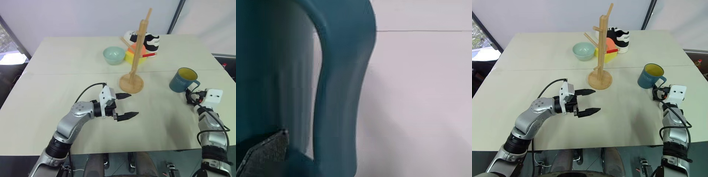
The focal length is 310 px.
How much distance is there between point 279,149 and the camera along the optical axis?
85mm

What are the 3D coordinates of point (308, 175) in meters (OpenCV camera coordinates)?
(-0.015, 0.028, 0.096)

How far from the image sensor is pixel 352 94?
0.088m

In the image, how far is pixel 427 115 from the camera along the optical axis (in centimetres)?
18.1

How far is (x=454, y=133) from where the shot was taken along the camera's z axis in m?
0.170

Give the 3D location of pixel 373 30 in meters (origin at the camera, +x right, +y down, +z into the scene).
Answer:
(0.005, -0.015, 0.080)

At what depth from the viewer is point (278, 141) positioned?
0.278ft

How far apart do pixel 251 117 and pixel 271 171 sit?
0.023 m

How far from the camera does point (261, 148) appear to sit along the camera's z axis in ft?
0.250

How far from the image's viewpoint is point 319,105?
8.3cm

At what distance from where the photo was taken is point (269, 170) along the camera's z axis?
0.258 feet

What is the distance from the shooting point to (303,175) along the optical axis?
0.096m

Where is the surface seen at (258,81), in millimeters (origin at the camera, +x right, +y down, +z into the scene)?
(-28, -2, 91)
